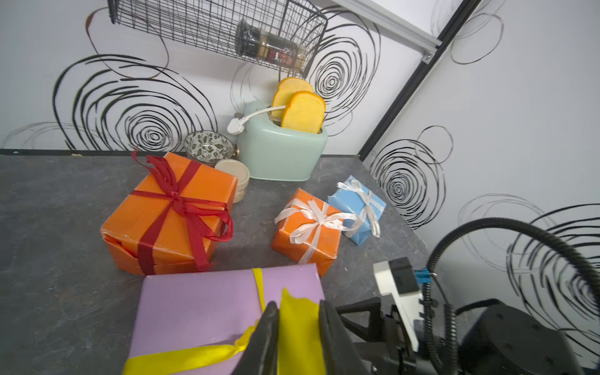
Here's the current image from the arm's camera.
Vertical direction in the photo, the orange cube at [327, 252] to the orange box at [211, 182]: up.
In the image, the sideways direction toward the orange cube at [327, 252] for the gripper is right.
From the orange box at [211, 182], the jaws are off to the right as seen in the photo.
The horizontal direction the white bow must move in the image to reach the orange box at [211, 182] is left.
